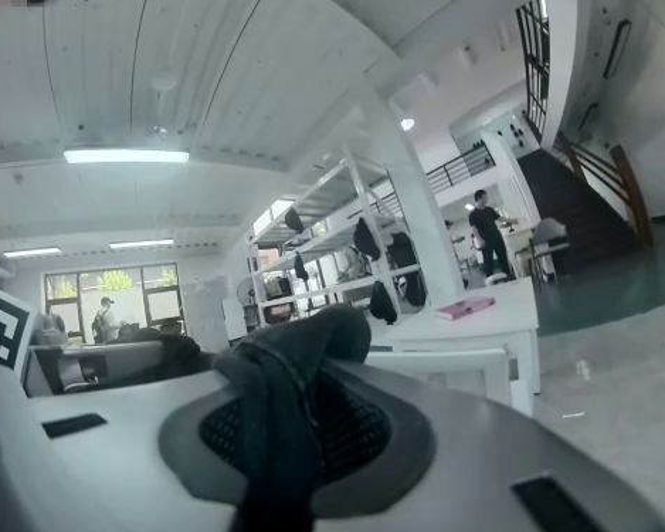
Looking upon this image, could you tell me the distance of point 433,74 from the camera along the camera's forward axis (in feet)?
14.129

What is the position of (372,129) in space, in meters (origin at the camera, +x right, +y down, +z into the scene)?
(0.380, -1.212, 1.696)

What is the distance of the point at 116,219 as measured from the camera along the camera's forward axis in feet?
7.973

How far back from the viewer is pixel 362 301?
247.1 cm

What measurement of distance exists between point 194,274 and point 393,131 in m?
5.294

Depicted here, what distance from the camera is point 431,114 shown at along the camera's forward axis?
557.5 cm

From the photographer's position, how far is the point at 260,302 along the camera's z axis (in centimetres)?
261.4

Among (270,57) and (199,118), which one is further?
(199,118)

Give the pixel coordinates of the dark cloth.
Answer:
(277, 433)

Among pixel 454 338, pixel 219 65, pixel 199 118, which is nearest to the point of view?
pixel 454 338

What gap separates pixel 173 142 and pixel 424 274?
8.963 feet

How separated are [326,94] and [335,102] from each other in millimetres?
161

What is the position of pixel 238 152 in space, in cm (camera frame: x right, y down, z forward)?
(-113.2, -139.5, 224.4)

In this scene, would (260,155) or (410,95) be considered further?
(410,95)

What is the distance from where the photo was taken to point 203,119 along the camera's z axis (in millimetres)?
1578

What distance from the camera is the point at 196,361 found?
0.671 ft

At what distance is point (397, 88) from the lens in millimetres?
1614

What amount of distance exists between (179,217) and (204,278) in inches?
83.46
